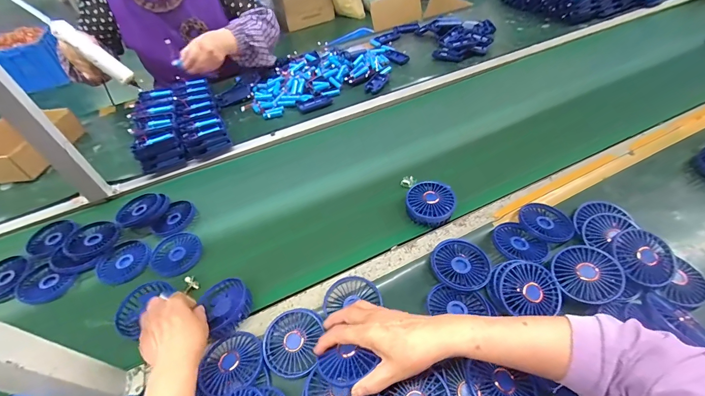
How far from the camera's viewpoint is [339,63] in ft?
2.99

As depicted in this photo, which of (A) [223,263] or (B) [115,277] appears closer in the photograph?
(B) [115,277]

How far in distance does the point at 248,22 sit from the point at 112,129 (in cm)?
47.5

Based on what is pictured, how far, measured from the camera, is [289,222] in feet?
2.52

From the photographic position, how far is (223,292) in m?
0.52

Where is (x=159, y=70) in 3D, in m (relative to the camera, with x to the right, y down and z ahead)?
(-0.554, -0.367, 0.940)

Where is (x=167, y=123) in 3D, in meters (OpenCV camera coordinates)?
(-0.432, -0.174, 0.764)

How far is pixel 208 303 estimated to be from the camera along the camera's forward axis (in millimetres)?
506

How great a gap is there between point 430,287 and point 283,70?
726 millimetres

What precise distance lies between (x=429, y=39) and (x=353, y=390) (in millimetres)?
1003

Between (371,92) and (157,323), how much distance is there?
0.70 m

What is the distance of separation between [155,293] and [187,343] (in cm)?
18.9

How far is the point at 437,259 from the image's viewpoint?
50.6 centimetres

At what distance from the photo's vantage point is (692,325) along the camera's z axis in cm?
40.7

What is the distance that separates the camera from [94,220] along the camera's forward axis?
25.52 inches

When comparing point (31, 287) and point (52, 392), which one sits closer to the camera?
point (52, 392)

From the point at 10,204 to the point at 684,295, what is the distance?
125.4 cm

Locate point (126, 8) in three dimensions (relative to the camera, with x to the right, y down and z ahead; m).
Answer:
(-0.578, -0.485, 0.837)

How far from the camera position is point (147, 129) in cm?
74.9

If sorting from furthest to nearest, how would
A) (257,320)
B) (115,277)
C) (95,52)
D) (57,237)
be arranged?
(95,52), (57,237), (115,277), (257,320)

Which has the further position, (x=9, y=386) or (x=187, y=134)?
(x=187, y=134)

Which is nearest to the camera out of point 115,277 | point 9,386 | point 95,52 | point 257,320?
point 9,386

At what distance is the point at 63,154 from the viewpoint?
60.5cm
